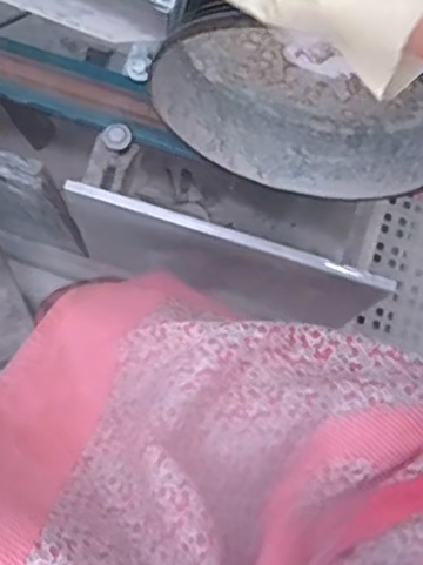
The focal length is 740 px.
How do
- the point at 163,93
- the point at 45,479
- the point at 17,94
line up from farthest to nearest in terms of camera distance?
the point at 17,94, the point at 163,93, the point at 45,479

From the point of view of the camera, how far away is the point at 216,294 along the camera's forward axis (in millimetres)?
860

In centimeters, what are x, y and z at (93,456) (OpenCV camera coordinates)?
(-8.2, 11.9, 50.8)

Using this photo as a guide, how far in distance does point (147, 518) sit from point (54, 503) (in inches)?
2.84

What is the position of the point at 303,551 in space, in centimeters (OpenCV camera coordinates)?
(5.2, 15.6, 44.7)

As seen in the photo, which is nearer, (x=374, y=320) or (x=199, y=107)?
(x=199, y=107)

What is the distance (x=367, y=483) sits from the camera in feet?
1.481

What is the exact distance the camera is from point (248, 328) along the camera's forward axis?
505mm

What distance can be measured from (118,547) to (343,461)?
14.4 centimetres

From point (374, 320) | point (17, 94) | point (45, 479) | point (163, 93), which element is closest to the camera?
point (45, 479)

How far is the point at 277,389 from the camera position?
49.4cm

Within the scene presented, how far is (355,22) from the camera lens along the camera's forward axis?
0.435 m

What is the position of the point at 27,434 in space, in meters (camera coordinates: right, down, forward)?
(-0.124, 0.101, 0.489)

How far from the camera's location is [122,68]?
78.8 cm

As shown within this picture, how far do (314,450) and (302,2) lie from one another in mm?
273

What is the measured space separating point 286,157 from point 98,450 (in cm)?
39.3

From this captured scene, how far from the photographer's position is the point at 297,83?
0.719 meters

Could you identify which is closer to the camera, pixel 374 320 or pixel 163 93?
pixel 163 93

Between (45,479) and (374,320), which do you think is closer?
(45,479)

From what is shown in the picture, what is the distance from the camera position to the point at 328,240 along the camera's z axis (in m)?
1.291

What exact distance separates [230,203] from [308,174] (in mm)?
523

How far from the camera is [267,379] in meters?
0.508

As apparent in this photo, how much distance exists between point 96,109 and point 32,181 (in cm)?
17.9
